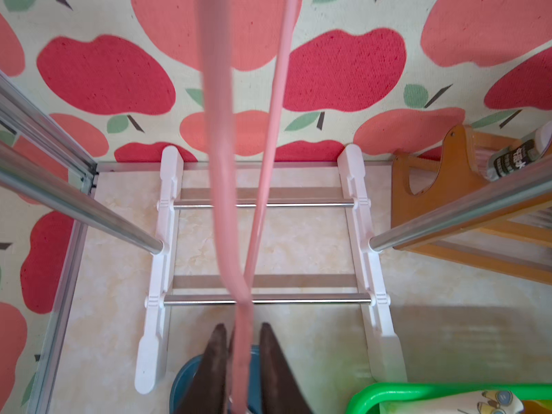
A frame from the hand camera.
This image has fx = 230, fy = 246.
the green basket near <382, 391> depth along approach from the gripper tips (cm) = 9.3
sideways and up-down TCP shift to the green basket near <382, 391> (cm; count right and up as positive) = +17.1, -23.4
